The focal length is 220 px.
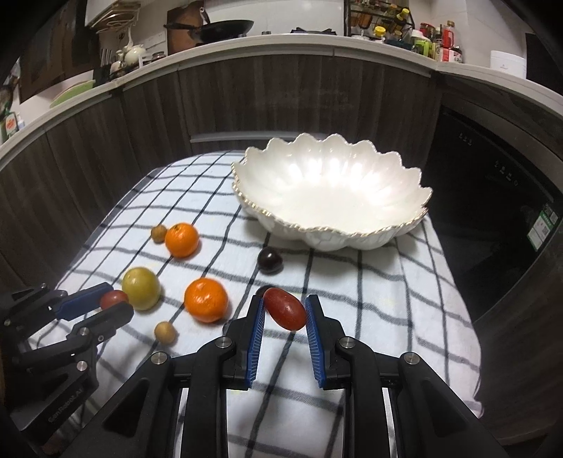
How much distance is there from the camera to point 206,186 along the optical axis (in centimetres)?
38.1

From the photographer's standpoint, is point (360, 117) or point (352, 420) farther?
point (360, 117)

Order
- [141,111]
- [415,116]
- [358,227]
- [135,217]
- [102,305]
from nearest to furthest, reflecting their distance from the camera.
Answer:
[102,305], [358,227], [135,217], [415,116], [141,111]

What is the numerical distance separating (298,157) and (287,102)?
1.458 feet

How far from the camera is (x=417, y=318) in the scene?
7.23 inches

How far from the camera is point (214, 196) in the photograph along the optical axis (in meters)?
0.360

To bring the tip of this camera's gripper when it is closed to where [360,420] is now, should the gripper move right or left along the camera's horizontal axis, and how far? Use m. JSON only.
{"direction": "right", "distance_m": 0.018}

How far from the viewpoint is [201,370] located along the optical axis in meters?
0.057

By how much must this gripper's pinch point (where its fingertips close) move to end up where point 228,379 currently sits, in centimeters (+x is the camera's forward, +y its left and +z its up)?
(-6.9, 1.9, -0.9)

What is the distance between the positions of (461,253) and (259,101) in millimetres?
842

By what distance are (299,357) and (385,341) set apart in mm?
82

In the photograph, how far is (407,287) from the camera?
0.673ft

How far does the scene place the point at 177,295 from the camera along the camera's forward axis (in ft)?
0.726

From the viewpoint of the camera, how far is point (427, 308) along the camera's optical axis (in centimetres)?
19.1

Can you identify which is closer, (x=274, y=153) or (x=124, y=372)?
(x=124, y=372)

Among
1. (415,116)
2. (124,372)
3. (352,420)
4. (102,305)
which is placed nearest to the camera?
(352,420)

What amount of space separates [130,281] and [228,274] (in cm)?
11.5

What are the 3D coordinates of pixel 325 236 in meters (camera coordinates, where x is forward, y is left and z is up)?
(0.196, -0.037, 0.006)

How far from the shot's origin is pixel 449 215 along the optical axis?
1.780ft

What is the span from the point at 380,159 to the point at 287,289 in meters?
0.287

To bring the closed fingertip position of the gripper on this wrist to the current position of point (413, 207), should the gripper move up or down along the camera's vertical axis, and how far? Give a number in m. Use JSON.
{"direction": "up", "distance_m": 0.083}

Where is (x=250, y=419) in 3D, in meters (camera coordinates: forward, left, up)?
(0.132, 0.028, -0.144)

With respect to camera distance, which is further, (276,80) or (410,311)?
(276,80)

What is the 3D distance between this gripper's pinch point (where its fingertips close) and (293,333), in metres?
0.079

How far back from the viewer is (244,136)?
0.782 metres

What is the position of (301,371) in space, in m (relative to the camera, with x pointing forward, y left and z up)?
(0.164, -0.015, -0.111)

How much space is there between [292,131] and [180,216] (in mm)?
604
